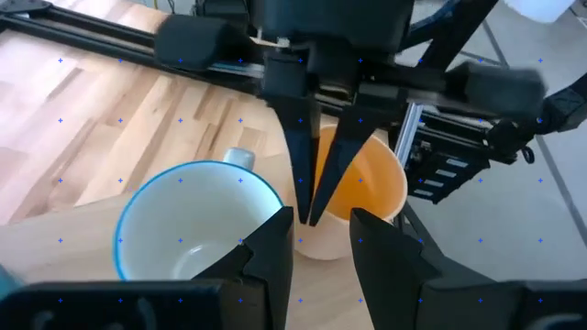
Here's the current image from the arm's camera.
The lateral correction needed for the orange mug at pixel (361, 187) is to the right.
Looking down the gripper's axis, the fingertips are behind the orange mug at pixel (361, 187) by 13.1 centimeters.
